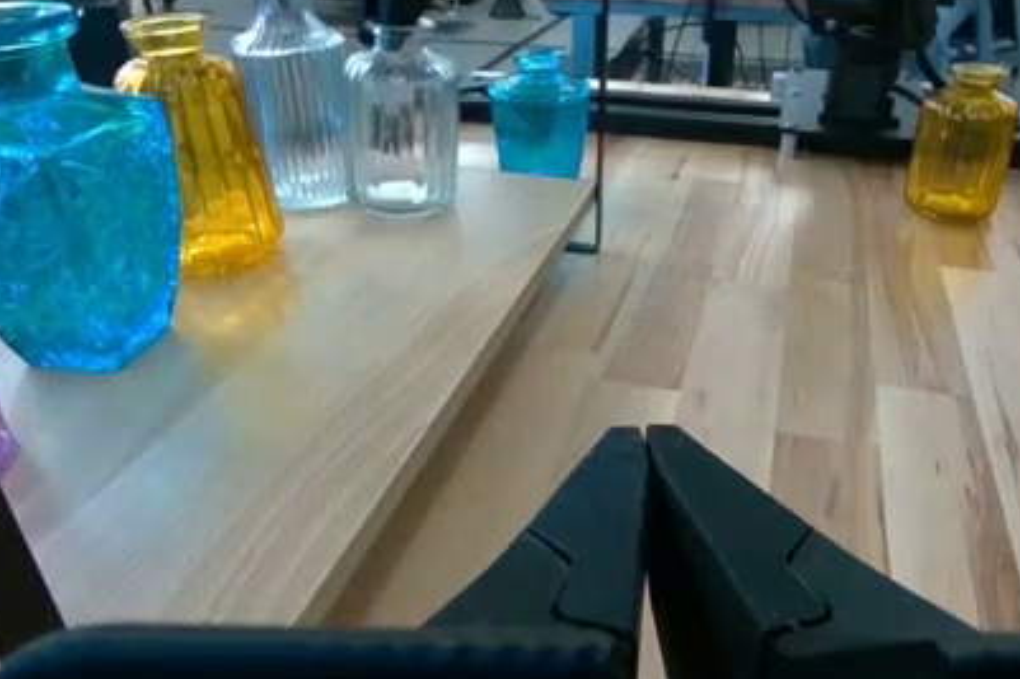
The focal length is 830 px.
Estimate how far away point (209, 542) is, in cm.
23.7
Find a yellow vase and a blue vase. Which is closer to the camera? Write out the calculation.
Yellow vase: at (227, 197), depth ≈ 37.5 cm
Blue vase: at (545, 97), depth ≈ 55.6 cm
Depths: 37.5 < 55.6
Closer to the camera: yellow vase
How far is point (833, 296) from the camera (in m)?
0.464
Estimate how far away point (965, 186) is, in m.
0.546
